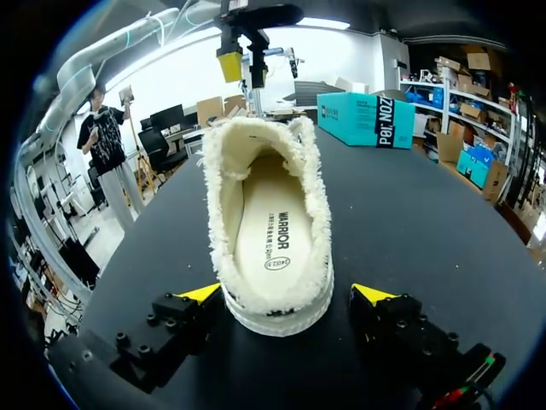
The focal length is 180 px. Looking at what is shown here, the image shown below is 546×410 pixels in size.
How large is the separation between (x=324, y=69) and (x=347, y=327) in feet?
11.69

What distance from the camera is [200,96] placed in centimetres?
235.6

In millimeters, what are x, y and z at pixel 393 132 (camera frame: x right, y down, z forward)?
(303, -235, 389)

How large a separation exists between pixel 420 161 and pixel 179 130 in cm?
330.0

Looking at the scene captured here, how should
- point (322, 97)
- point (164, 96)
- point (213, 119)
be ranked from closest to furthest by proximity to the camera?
point (322, 97) < point (213, 119) < point (164, 96)

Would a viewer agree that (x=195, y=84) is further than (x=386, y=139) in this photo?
Yes

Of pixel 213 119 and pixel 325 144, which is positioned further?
pixel 213 119

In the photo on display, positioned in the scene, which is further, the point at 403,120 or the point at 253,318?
the point at 403,120

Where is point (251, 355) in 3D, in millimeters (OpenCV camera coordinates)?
(-21, 87, 87)

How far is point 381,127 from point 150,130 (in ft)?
9.19

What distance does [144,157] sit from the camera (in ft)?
6.98

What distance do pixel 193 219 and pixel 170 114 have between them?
303.1 cm

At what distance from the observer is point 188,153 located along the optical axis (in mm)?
1212

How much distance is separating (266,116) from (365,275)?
4.986 ft

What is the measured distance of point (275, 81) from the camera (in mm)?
2234

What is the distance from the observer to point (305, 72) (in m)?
2.34

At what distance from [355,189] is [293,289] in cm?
20.2

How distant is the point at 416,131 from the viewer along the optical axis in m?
1.37

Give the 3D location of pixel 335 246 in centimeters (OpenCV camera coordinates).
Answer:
(4.7, 2.6, 15.8)

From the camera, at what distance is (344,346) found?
8.7 centimetres

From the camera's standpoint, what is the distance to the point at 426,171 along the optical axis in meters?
0.30

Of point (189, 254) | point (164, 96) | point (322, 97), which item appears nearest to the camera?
point (189, 254)

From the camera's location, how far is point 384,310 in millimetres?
61
